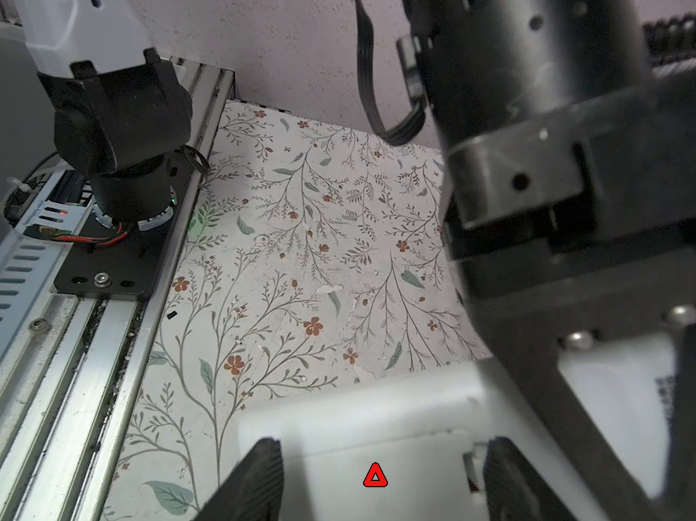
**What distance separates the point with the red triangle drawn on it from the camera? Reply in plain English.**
99mm or so.

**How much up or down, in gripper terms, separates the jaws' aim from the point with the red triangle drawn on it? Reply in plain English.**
Jog 8mm down.

